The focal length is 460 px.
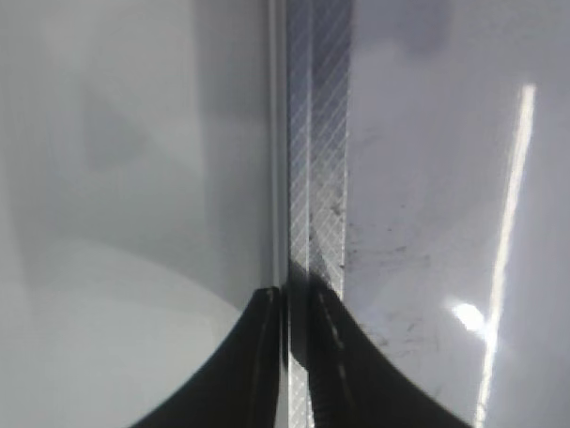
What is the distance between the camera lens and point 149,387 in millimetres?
126

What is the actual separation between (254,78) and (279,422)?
98 millimetres

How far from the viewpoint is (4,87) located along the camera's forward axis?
93 millimetres

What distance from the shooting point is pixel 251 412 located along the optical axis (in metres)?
0.069

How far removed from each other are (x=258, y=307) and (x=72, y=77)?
0.063 metres

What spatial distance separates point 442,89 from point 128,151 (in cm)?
7.5

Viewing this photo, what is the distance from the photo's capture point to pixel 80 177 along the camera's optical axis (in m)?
0.103

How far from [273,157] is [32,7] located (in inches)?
2.27

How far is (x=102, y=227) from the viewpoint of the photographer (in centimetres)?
10.8

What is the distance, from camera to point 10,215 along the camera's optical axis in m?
0.102

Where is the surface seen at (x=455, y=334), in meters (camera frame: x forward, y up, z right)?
(0.139, -0.036, 0.051)

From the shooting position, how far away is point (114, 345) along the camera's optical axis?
0.119 meters

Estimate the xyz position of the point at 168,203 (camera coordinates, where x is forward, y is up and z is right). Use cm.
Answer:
(11.0, 0.3, -2.8)

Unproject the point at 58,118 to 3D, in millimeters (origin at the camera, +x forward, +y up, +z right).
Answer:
(98, 20, -48)

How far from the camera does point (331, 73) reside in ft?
0.335

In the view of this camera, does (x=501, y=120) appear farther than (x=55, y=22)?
Yes

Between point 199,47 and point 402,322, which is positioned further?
point 402,322

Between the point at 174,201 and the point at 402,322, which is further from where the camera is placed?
the point at 402,322

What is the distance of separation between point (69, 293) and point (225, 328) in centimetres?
4.0

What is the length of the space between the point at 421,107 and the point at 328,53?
27 millimetres

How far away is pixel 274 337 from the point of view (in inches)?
3.73
